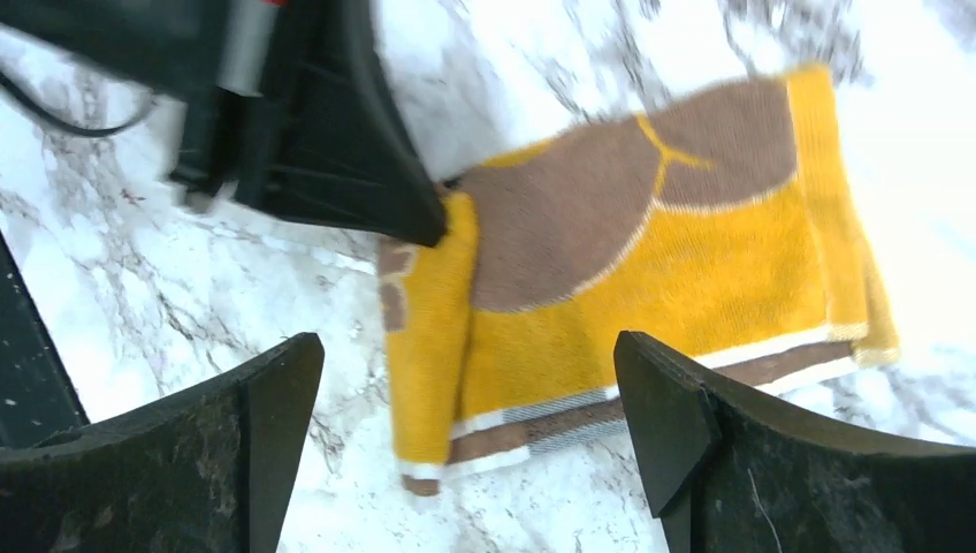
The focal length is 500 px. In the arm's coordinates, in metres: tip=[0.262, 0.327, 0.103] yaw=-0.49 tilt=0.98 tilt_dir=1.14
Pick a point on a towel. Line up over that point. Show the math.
Towel: pixel (665, 225)
Going straight down, the gripper lands at: (489, 337)
Offset right in the picture: about 0.077 m
Offset up in the picture: about 0.048 m
Picture right, in the arm's axes = (cos(yaw), sin(yaw)) = (cos(-0.49), sin(-0.49)) = (0.882, -0.471)
Picture up, in the arm's axes = (-sin(yaw), cos(yaw)) = (0.471, 0.882)
Move = offset right * picture right + offset up * picture up = 0.077 * (0.882, -0.471) + 0.048 * (0.471, 0.882) = (0.091, 0.006) m
New position = tip + move = (0.262, 0.327) + (0.091, 0.006) = (0.353, 0.333) m
Distance to move = sqrt(0.091^2 + 0.006^2) = 0.091 m
Lined up to begin with (within 0.02 m)? 0.091 >= 0.02, so no
